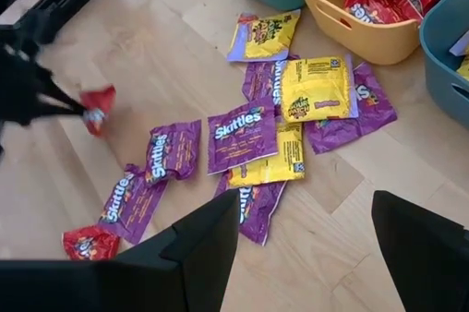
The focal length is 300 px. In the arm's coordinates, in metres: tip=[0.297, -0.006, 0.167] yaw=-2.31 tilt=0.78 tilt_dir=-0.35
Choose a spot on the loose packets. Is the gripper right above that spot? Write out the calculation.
Loose packets: at (259, 138)
Where the gripper would land: (362, 233)
Gap right in the image: about -0.092 m
Gap up in the image: about 0.096 m
Image right, in the arm's axes = (cos(yaw), sin(yaw)) = (cos(-2.31), sin(-2.31)) = (-0.674, -0.739)
Image up, in the arm's axes = (-sin(yaw), cos(yaw)) = (0.739, -0.674)
Move = gap right * image right + gap up * image up = -0.092 * (-0.674, -0.739) + 0.096 * (0.739, -0.674) = (0.133, 0.003) m
Goal = tip + move = (0.297, -0.006) + (0.133, 0.003) = (0.430, -0.003) m
Distance to move = sqrt(0.133^2 + 0.003^2) = 0.133 m
Lined up (within 0.02 m)? 0.133 >= 0.02, so no
